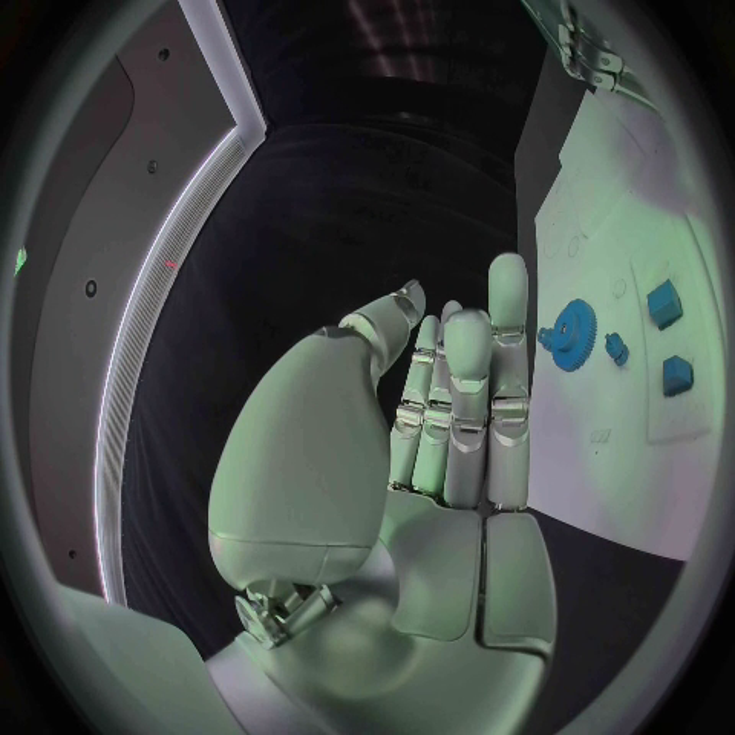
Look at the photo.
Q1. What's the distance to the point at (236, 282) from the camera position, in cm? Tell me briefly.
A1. The depth is 73.5 cm.

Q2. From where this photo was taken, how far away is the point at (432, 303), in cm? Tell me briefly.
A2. Approximately 62.9 cm.

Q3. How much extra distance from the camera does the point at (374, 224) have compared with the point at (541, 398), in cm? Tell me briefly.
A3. The point at (374, 224) is 48.8 cm farther back.

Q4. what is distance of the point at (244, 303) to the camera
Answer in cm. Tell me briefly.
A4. Estimated at 71.4 cm.

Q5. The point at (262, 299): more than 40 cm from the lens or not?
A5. yes

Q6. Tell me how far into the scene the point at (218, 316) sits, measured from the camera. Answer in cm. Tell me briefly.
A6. It's 71.9 cm away.

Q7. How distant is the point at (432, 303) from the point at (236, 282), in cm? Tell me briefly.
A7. Just about 77.5 cm.

